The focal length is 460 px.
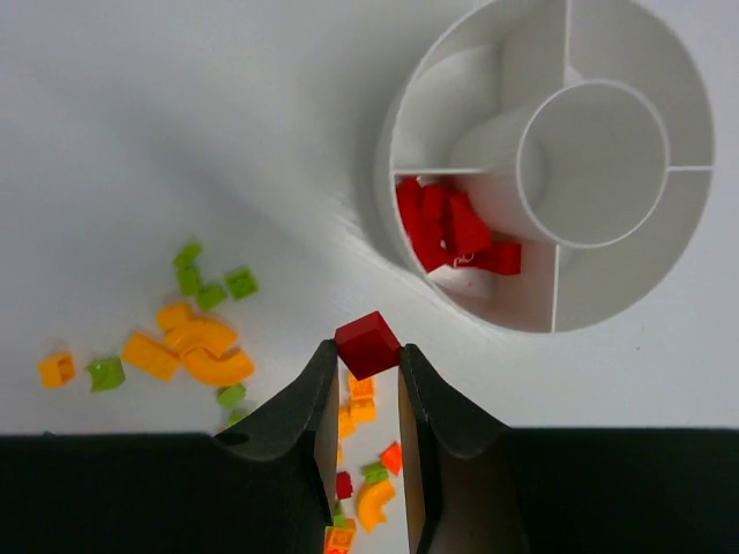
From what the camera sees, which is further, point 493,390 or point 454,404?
point 493,390

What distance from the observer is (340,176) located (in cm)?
27.2

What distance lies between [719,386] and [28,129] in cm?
48.4

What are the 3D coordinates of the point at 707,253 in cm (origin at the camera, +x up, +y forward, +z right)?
(2.0, 31.4, 23.0)

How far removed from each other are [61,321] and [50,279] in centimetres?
2.5

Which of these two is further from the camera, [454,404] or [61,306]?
[61,306]

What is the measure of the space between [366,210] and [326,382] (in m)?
0.186

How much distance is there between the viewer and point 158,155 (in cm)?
25.7

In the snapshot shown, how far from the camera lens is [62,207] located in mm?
256

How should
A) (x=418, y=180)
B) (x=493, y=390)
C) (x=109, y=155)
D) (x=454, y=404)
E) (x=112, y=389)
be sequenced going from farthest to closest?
(x=493, y=390)
(x=112, y=389)
(x=109, y=155)
(x=418, y=180)
(x=454, y=404)

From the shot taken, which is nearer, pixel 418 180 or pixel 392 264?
pixel 418 180

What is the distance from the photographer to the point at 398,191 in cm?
22.5

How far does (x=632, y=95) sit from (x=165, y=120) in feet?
0.762

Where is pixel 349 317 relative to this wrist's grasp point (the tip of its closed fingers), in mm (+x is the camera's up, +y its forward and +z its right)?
(-1, 141, -15)

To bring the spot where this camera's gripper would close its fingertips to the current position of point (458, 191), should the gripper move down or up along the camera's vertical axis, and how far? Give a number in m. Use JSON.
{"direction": "up", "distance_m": 0.068}

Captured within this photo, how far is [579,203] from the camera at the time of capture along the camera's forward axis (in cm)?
22.1

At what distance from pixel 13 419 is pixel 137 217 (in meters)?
0.148

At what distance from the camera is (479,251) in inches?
9.61

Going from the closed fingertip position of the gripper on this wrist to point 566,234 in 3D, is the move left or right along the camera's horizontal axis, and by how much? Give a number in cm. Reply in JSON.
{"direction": "right", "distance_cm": 8.5}

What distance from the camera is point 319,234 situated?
0.910 feet

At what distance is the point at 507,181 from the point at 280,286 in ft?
0.519

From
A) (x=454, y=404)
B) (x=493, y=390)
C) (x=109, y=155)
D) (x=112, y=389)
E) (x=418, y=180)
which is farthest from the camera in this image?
(x=493, y=390)

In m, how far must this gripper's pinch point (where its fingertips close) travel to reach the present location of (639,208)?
0.123

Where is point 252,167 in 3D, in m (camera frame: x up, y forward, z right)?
(0.067, 0.265, -0.073)

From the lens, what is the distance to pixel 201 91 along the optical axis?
0.254 m

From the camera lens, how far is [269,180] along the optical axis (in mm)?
268

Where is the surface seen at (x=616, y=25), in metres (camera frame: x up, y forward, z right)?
(0.112, 0.195, 0.104)
